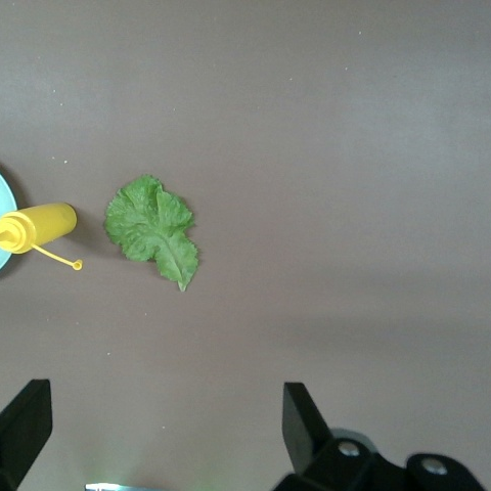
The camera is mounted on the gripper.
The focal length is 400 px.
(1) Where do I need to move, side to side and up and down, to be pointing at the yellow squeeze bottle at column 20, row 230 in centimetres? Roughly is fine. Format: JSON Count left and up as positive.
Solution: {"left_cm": 18, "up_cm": 5}
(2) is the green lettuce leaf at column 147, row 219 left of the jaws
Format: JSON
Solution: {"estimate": true}
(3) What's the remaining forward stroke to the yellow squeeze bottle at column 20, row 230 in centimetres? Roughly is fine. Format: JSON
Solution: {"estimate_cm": 27}
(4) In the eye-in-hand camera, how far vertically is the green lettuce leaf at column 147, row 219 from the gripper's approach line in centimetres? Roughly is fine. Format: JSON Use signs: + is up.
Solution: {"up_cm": 5}
